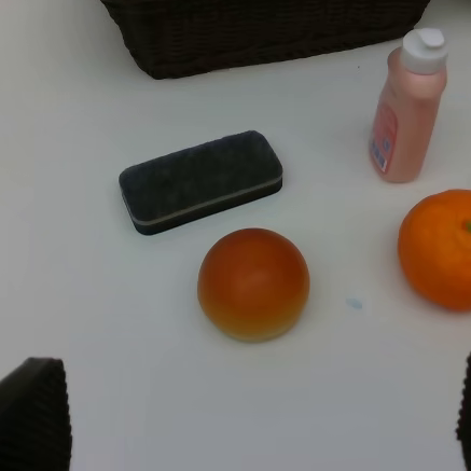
State the lateral offset of the eraser at (202, 181) with respect to the gripper tips. Give it in millimetres.
=> From here, 31 millimetres left.
How much more forward travel do the fingers need to be level with the dark basket at (264, 19)? Give it in millimetres.
=> The dark basket at (264, 19): 389 millimetres.
What is the forward (approach-axis) distance from the jaw tips to the eraser at (202, 181)? Give it in millimetres.
=> 293 millimetres more.
Distance between end-effector fingertips and the peach fruit at (252, 282)? Give it in millimetres.
=> Looks like 215 millimetres.
The dark basket at (264, 19) - up or down from the tool axis in the wrist image?
=> It has to go up to point at the dark basket at (264, 19).
